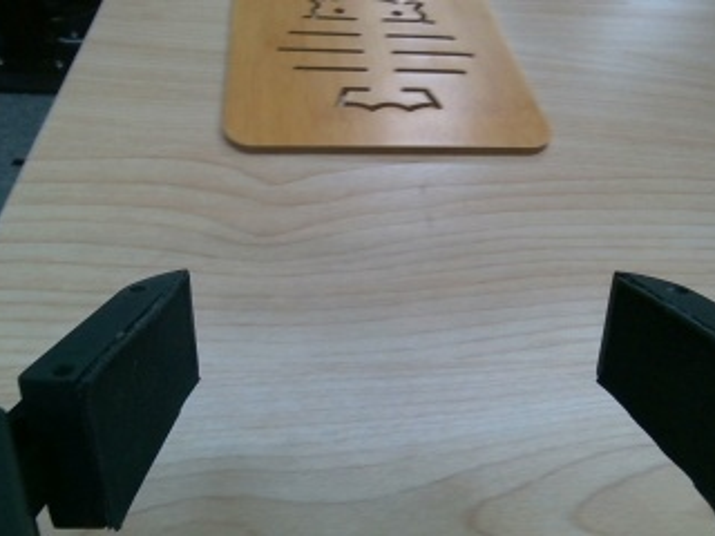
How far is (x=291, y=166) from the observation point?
0.626ft

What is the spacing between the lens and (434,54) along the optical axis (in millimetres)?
241

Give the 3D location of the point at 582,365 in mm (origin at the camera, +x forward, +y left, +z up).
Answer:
(153, -71, -31)

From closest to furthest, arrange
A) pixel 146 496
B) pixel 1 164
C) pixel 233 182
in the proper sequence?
pixel 146 496 < pixel 233 182 < pixel 1 164

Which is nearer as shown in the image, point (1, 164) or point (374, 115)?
point (374, 115)

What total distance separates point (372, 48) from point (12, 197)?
16.8cm

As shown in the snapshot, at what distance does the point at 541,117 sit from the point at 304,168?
112 millimetres

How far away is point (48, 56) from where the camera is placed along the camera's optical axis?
124.9cm

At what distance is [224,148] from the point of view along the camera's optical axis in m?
0.19

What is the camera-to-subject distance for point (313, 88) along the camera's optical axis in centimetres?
21.5

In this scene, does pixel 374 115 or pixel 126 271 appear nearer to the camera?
pixel 126 271

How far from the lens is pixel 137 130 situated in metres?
0.19

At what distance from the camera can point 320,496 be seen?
0.410ft

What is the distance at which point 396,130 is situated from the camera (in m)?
0.20

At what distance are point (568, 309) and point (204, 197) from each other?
0.13m

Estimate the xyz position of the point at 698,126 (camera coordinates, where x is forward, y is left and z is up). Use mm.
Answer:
(234, -165, 69)

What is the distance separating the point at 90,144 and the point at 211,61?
0.233 feet

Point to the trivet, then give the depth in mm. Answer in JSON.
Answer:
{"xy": [385, 77], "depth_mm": 224}
